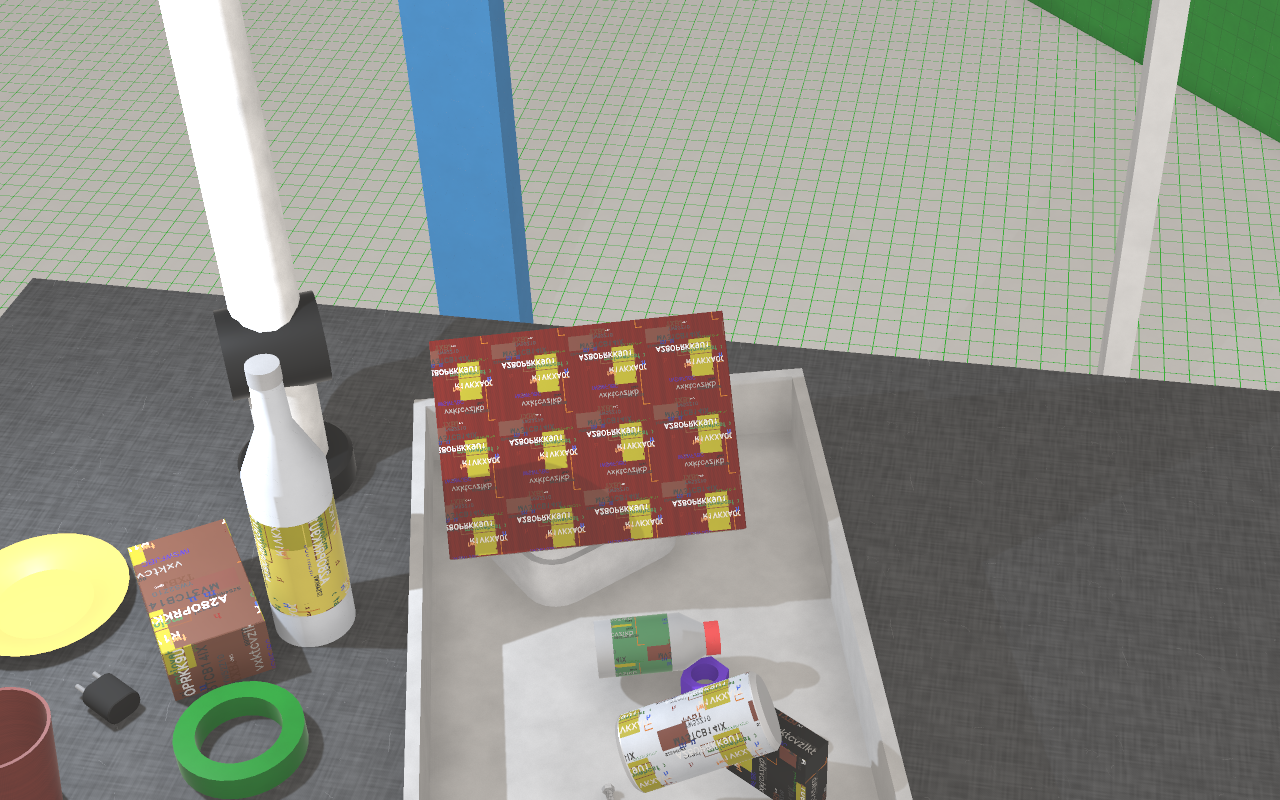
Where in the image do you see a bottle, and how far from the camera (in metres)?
(653, 644), 1.567 metres

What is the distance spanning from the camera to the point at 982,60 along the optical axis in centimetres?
439.0

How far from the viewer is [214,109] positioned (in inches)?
63.51

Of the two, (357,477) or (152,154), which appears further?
(152,154)

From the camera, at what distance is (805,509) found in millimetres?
1789

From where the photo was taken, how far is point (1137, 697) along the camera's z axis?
5.190 feet

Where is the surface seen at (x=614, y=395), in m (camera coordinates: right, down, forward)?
(-0.023, -0.004, 1.645)

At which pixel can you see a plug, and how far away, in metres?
(110,697), 1.596 metres

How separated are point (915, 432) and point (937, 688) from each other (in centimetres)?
36.0

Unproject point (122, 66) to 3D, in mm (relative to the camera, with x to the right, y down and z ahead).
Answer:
(-1309, -844, 4543)

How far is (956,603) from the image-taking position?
1682 mm

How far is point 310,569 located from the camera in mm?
1613

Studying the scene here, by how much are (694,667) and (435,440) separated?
1.359 ft

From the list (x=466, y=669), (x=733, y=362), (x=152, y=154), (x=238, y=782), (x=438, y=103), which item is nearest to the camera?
(x=238, y=782)

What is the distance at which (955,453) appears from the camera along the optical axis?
72.92 inches

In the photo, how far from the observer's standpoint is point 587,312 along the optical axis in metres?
3.618

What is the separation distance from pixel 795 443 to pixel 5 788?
2.727 feet

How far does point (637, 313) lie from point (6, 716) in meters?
2.202
